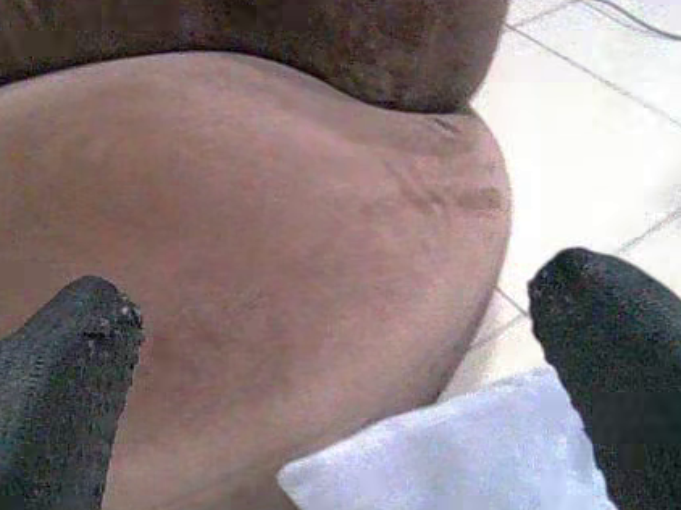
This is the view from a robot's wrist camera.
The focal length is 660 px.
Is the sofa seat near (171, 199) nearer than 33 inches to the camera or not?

Yep

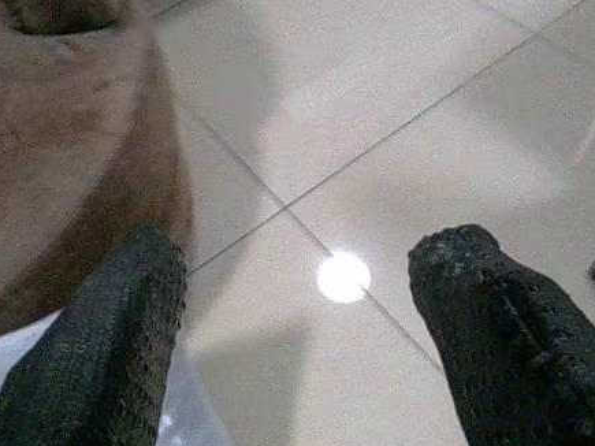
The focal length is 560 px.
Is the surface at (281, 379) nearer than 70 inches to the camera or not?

Yep

